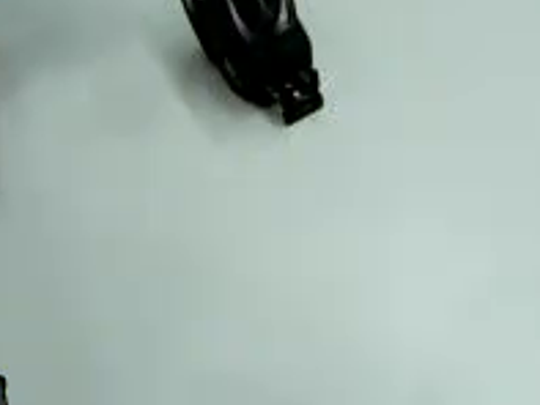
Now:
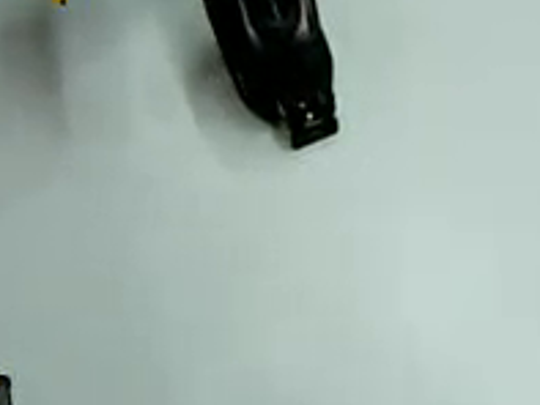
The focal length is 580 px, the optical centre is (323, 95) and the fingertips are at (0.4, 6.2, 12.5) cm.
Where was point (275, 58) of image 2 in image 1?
[261, 47]
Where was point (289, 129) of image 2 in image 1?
[281, 107]
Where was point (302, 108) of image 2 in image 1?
[289, 88]
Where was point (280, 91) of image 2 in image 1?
[268, 76]
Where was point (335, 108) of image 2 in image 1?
[319, 85]
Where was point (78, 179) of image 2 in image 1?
[86, 180]
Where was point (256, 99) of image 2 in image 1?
[245, 86]
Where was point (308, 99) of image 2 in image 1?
[293, 80]
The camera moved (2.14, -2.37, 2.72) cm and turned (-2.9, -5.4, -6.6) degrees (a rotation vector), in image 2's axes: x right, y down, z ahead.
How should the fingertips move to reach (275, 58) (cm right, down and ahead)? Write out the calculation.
Match in image 1: (261, 47)
Lens distortion: small
With the camera's turn undone = (261, 47) rotated by (2.9, 5.4, 6.6) degrees = (323, 14)
Parallax in x = 323 - 275 = 48 px
Pixels from centre = 323 - 323 = 0 px
Depth = (focal length × move right - pixels from centre × move ahead) / parallax = (580 × 2.14 - 0 × 2.72) / 48 = (1241.2 - 0) / 48 = 1241.2 / 48 = 25.9 cm
Right of the camera = (x - centre x) × depth / focal length = (275 - 323) × 25.9 / 580 = -2.1 cm
Down from the camera = (y - centre y) × depth / focal length = (58 - 95) × 25.9 / 580 = -1.7 cm
Offset = (right, down, depth) - fingertips = (-2.1, -1.7, 25.9) - (0.4, 6.2, 12.5) = (-2.5, -7.9, 13.4) cm
Would closing now pinch that exact spot? no
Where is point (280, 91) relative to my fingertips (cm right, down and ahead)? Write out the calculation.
Match in image 1: (268, 76)
Lens distortion: small
With the camera's turn undone = (268, 76) rotated by (2.9, 5.4, 6.6) degrees = (327, 44)
Parallax in x = 327 - 280 = 47 px
Pixels from centre = 327 - 323 = 4 px
Depth = (focal length × move right - pixels from centre × move ahead) / parallax = (580 × 2.14 - 4 × 2.72) / 47 = (1241.2 - 10.88) / 47 = 1230.32 / 47 = 26.2 cm
Right of the camera = (x - centre x) × depth / focal length = (280 - 323) × 26.2 / 580 = -1.9 cm
Down from the camera = (y - centre y) × depth / focal length = (91 - 95) × 26.2 / 580 = -0.2 cm
Offset = (right, down, depth) - fingertips = (-1.9, -0.2, 26.2) - (0.4, 6.2, 12.5) = (-2.3, -6.4, 13.7) cm
Would closing now pinch that exact spot? no
